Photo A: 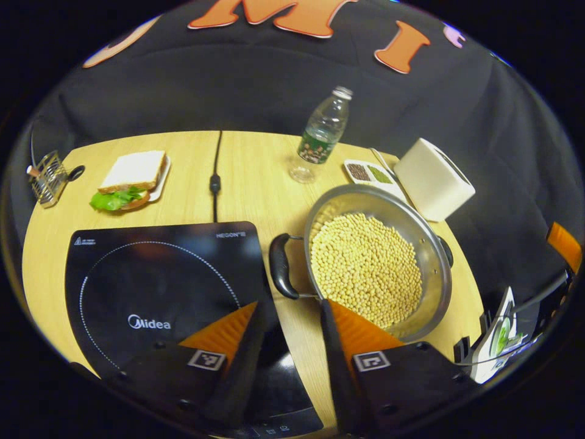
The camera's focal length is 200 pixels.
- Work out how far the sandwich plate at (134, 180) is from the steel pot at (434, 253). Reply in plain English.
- 19.6 inches
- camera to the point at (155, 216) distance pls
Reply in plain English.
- Depth: 9.1 inches.
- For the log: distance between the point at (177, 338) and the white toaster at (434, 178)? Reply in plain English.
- It's about 21.8 inches.
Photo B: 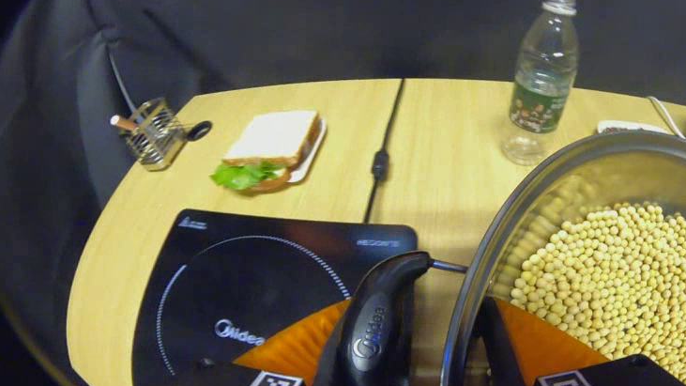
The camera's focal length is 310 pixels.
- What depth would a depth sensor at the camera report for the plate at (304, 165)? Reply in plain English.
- 13.8 inches, roughly.
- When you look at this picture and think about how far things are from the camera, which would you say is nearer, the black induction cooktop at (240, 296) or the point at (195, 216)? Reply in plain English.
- The black induction cooktop at (240, 296) is closer to the camera.
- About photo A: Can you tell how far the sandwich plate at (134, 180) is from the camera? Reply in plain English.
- Approximately 8.1 inches.
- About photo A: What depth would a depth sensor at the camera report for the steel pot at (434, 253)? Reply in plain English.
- The camera is 10.6 inches from the steel pot at (434, 253).
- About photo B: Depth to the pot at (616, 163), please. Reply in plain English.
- About 5.1 inches.
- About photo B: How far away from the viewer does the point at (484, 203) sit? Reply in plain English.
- Its depth is about 10.9 inches.
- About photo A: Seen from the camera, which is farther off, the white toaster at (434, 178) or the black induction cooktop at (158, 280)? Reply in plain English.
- Farther: the white toaster
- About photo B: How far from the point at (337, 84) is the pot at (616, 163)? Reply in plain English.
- The distance is about 18.6 inches.
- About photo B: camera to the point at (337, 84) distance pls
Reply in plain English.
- That's 20.3 inches.
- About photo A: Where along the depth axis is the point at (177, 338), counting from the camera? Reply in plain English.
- The depth is 4.6 inches.
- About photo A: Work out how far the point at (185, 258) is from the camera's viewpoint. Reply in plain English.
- Depth: 6.6 inches.
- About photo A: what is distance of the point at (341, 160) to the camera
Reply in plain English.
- It's 18.8 inches away.
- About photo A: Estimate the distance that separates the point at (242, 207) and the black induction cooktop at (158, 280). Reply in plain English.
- Approximately 6.9 inches.
